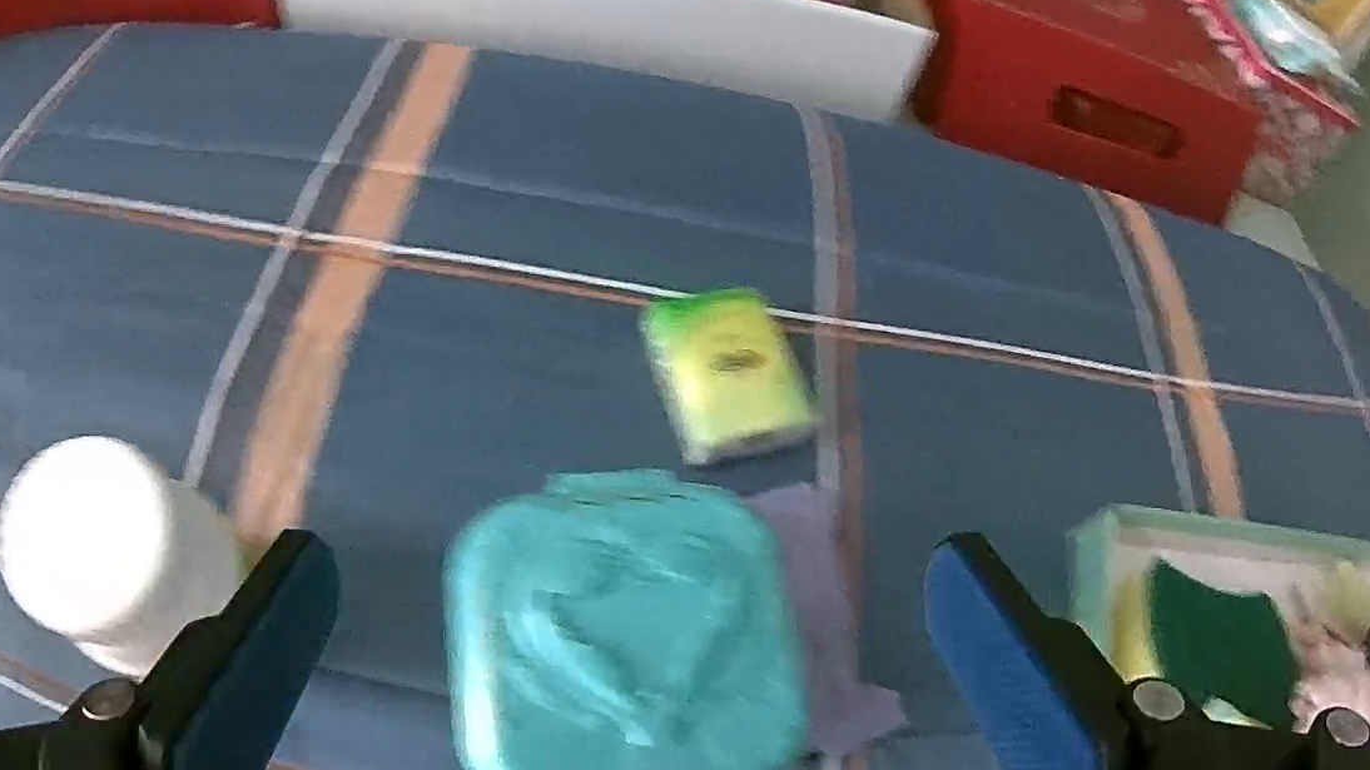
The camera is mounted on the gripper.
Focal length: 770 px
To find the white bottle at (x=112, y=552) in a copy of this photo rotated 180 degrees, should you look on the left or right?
Right

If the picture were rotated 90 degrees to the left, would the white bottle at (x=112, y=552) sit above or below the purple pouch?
Below

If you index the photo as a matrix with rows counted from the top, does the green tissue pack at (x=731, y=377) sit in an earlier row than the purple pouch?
Yes

